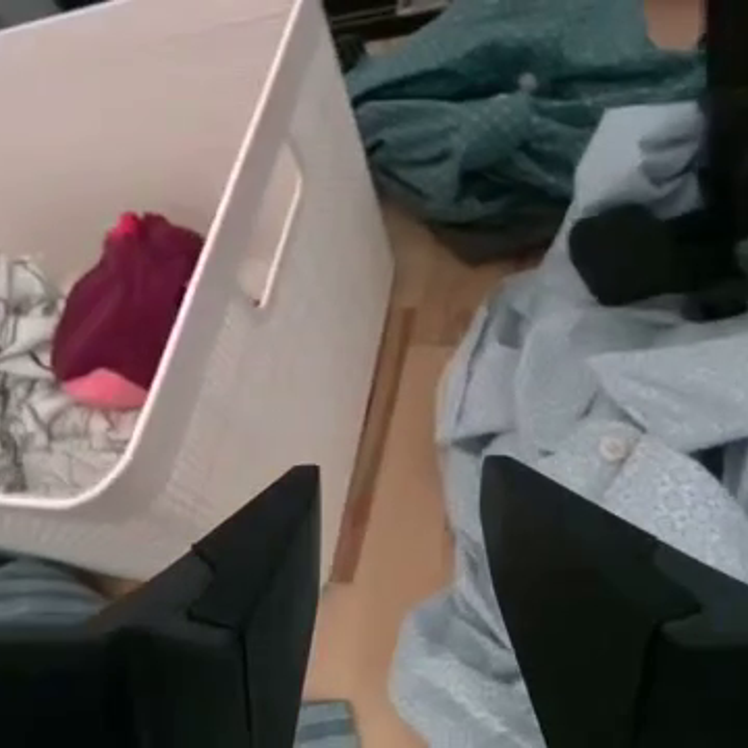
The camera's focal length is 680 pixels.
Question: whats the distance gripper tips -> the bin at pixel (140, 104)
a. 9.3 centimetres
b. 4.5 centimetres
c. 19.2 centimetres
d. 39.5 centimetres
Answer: d

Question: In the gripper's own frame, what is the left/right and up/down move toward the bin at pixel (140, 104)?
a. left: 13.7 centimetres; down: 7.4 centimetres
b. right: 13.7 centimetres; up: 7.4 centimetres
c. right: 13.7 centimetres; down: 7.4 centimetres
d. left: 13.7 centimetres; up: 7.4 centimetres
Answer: d

